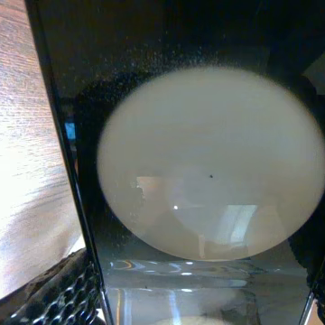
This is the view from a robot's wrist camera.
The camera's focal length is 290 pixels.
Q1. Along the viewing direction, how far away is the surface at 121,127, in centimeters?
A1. 7.1 cm

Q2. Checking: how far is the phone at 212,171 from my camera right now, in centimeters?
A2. 7.2 cm

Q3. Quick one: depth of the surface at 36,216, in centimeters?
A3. 31.7 cm

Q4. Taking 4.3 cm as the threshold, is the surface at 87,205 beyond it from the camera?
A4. yep

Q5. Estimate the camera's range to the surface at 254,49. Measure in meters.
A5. 0.059 m

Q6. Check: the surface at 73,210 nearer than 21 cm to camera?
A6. nope

